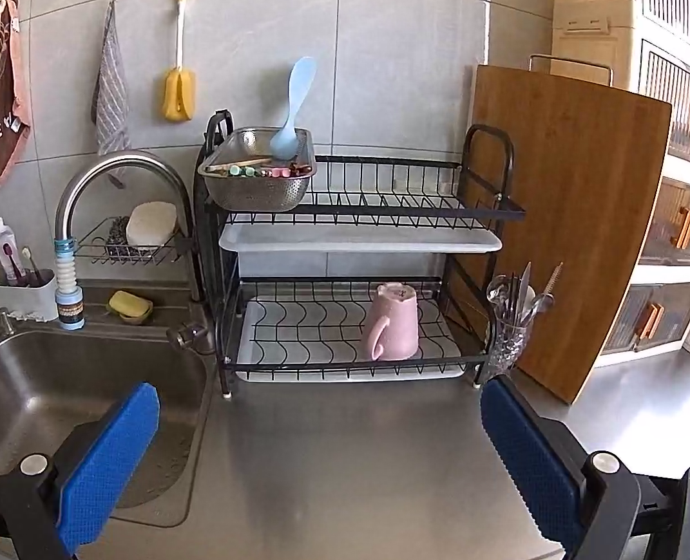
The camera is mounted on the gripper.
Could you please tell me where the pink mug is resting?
On the dish rack's lower shelf
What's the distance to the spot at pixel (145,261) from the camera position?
Along the camera's viewing axis, the spot at pixel (145,261) is 554 millimeters out.
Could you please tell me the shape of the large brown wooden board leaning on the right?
Rectangular
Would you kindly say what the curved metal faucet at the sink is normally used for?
It is normally used to supply water for washing and rinsing.
